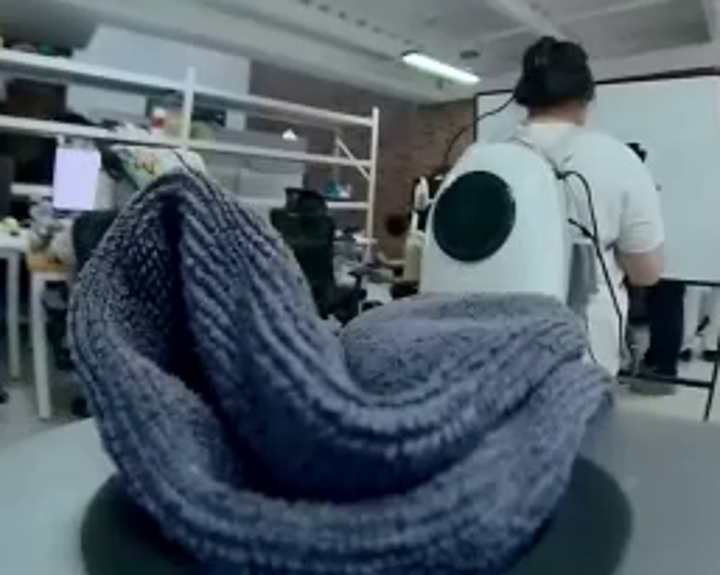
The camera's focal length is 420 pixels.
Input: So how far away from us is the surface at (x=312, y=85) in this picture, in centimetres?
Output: The camera is 450.2 cm from the surface at (x=312, y=85).
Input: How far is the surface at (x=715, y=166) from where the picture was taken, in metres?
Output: The surface at (x=715, y=166) sits about 1.441 m away.
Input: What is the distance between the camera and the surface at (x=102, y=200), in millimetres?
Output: About 1340 mm.
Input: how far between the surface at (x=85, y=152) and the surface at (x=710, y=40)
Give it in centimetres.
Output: ~552.2 cm
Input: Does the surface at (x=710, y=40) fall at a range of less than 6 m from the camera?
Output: yes
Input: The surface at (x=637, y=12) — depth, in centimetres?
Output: Looks like 291.4 cm.
